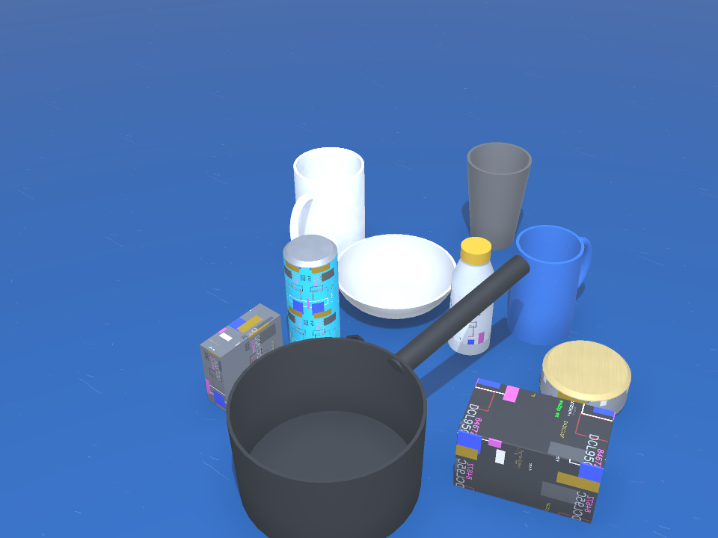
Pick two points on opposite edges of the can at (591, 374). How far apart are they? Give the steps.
Physical span ≈ 8.4 cm
Endpoints: (543, 360), (629, 385)
Span in pixels = √((629 - 543)² + (385 - 360)²) = 90 px
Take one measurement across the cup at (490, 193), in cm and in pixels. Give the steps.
Physical span ≈ 6.4 cm
Endpoints: (468, 189), (522, 201)
Span in pixels = √((522 - 468)² + (201 - 189)²) = 55 px
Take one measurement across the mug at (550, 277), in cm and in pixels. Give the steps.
Physical span ≈ 12.6 cm
Endpoints: (543, 344), (556, 226)
Span in pixels = √((556 - 543)² + (344 - 226)²) = 119 px
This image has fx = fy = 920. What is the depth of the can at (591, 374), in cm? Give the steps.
Depth = focal length × physical span / span in pixels = 920 × 8.4 / 90 = 85.9 cm
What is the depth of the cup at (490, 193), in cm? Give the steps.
Depth = focal length × physical span / span in pixels = 920 × 6.4 / 55 = 107.1 cm
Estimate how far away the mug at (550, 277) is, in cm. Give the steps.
Depth = focal length × physical span / span in pixels = 920 × 12.6 / 119 = 97.4 cm
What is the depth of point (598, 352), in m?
0.909
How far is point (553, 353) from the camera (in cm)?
90.8
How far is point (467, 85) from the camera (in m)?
1.465
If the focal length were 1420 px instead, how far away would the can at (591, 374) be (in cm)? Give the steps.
Depth = focal length × physical span / span in pixels = 1420 × 8.4 / 90 = 132.5 cm
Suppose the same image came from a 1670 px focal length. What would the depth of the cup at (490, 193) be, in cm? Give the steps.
Depth = focal length × physical span / span in pixels = 1670 × 6.4 / 55 = 194.3 cm
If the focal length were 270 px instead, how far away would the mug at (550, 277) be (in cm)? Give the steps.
Depth = focal length × physical span / span in pixels = 270 × 12.6 / 119 = 28.6 cm
